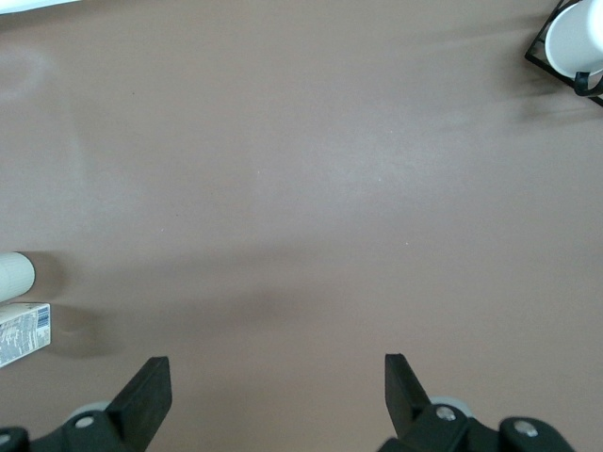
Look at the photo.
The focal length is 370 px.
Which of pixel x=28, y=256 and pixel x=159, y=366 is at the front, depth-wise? Pixel x=159, y=366.
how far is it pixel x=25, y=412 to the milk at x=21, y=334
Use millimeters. 181 mm.
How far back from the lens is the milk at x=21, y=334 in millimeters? 573 mm.
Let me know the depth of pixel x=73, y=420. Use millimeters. 103 mm.
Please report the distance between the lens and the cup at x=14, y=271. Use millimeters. 575 mm.
